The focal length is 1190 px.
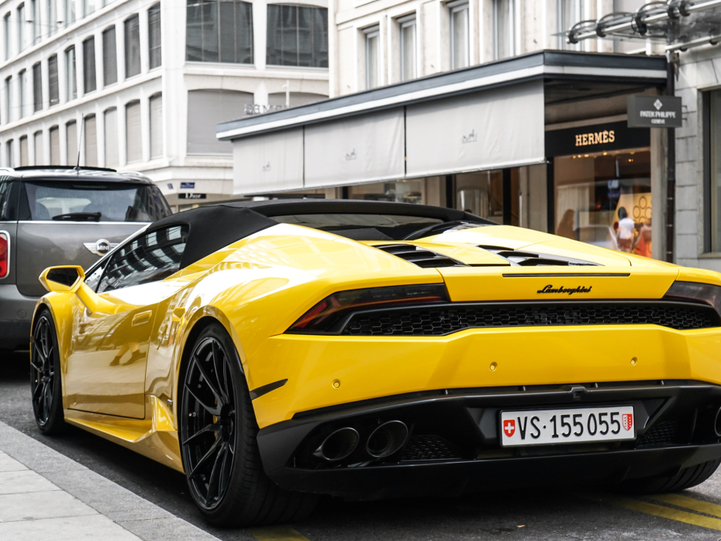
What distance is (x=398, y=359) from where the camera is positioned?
156 inches

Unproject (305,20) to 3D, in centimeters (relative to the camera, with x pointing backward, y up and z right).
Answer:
(-4570, 960, -212)

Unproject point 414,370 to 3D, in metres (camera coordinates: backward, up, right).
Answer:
(-3.96, -0.33, 0.18)

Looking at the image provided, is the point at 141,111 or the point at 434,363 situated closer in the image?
the point at 434,363

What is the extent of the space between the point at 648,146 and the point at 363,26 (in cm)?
1120

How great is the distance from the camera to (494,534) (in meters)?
4.37

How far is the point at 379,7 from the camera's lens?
2964cm

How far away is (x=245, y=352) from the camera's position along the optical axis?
4.13 meters

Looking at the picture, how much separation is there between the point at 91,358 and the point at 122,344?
1.65 feet

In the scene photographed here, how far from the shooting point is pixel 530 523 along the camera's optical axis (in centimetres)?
453

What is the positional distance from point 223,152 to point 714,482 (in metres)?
39.8

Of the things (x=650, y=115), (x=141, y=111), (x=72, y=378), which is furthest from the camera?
(x=141, y=111)

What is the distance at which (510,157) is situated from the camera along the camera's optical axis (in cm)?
2223

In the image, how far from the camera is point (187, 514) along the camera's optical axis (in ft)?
15.7

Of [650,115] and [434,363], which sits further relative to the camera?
[650,115]

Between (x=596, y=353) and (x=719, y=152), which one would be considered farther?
(x=719, y=152)

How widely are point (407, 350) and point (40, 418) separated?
356 centimetres

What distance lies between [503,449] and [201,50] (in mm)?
40840

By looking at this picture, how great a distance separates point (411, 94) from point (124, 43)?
2470 cm

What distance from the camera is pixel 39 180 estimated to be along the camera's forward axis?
9579 millimetres

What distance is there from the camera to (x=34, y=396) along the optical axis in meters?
6.96

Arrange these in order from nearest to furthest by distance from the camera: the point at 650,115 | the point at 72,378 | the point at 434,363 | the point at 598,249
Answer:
the point at 434,363, the point at 598,249, the point at 72,378, the point at 650,115

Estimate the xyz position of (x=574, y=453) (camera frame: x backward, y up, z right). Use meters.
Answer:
(-4.23, -0.65, 0.76)
